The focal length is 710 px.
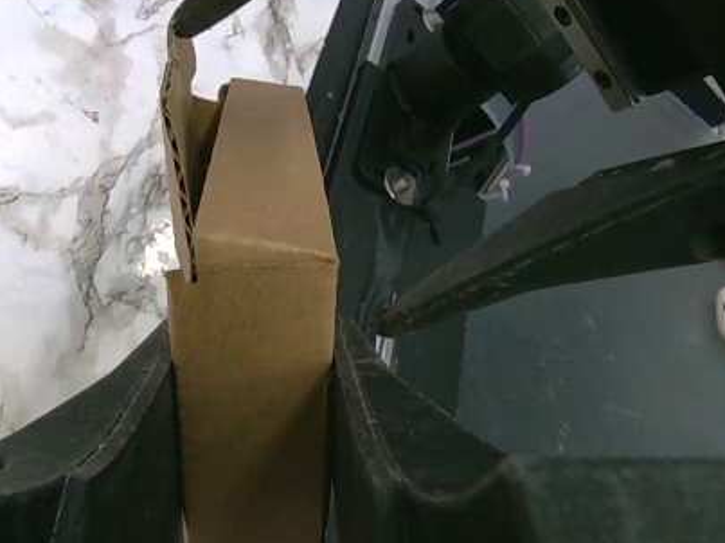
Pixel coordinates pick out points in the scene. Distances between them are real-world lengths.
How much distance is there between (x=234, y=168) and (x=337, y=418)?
56 millimetres

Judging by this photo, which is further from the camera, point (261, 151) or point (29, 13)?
point (29, 13)

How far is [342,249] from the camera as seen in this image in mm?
433

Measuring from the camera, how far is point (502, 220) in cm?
54.4

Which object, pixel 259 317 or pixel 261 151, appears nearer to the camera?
pixel 259 317

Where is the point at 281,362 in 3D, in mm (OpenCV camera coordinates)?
(-13, 15, 114)

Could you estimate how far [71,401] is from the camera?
93 mm

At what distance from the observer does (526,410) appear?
48.4 centimetres

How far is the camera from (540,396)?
1.637 ft

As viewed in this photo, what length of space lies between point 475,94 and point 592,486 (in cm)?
47.0

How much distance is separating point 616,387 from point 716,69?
445 mm

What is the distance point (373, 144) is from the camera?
1.559 ft

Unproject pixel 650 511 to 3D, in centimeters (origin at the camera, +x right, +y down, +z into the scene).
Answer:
(1.3, 1.1, 3.3)

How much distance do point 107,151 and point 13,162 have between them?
0.161ft

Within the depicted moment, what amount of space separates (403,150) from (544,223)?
33.3 centimetres

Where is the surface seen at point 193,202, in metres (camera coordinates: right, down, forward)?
(-0.030, -0.012, 0.124)

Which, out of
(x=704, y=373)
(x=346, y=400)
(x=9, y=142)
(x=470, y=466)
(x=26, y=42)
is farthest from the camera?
(x=704, y=373)

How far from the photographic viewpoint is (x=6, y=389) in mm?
284

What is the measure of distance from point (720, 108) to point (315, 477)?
2.866 feet

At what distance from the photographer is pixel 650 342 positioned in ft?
2.002

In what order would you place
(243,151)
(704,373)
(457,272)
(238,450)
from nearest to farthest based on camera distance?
(238,450) → (243,151) → (457,272) → (704,373)

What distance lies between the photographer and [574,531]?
3.3 centimetres

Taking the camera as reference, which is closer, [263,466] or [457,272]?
[263,466]
